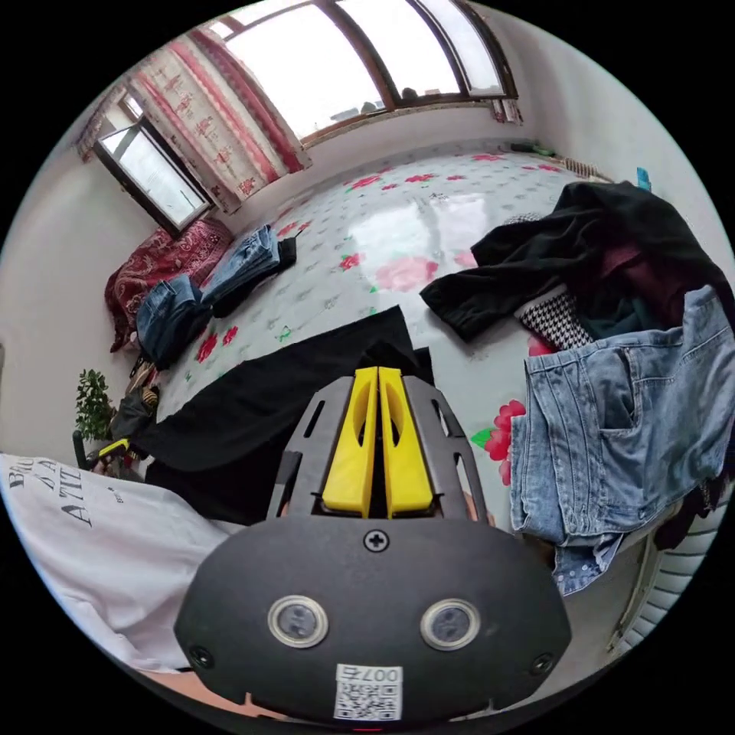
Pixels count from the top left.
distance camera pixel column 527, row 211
approx. 386 millimeters
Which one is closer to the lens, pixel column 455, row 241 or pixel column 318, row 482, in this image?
pixel column 318, row 482
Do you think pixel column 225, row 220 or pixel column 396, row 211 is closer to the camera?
pixel column 396, row 211
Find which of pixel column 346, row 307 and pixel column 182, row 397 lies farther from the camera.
pixel column 182, row 397
